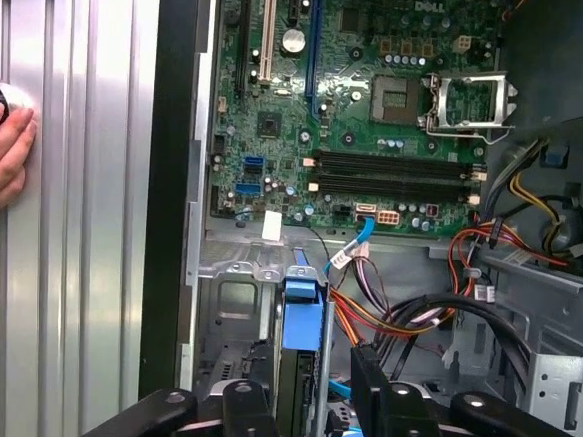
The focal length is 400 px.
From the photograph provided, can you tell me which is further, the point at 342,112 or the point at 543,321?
the point at 342,112

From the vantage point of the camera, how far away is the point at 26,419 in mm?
384

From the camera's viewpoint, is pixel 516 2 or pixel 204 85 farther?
pixel 516 2

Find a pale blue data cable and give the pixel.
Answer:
(361, 240)

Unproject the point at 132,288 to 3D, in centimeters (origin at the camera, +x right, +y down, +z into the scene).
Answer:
(-15.4, 6.8, 37.8)

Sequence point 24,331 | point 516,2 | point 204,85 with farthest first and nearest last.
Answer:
1. point 24,331
2. point 516,2
3. point 204,85

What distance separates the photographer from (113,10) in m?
0.360

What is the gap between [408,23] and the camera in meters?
0.348

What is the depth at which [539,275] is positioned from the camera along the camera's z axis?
0.269m

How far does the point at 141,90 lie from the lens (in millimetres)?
366

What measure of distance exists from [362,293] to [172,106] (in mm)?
254

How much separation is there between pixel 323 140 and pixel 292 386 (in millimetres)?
212

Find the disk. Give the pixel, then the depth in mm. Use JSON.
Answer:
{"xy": [302, 322], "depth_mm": 225}

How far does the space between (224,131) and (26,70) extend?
0.199 meters

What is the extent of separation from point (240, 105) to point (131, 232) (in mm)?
159

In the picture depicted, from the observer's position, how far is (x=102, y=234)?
374 mm

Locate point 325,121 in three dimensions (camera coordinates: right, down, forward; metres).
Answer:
(0.030, -0.087, 0.355)

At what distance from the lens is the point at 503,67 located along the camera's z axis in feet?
1.166

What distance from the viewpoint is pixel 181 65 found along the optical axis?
0.638ft
